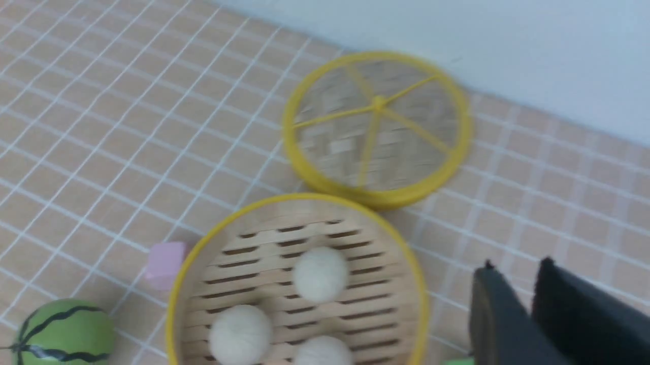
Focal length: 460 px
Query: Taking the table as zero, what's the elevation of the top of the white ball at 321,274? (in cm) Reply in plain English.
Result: It reaches 6.0 cm.
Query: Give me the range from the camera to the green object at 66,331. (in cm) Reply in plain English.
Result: 39.0 cm from the camera.
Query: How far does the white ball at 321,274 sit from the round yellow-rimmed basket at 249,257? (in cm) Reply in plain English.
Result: The distance is about 7.8 cm.
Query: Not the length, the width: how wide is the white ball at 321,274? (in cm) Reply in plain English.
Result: Close to 5.4 cm.
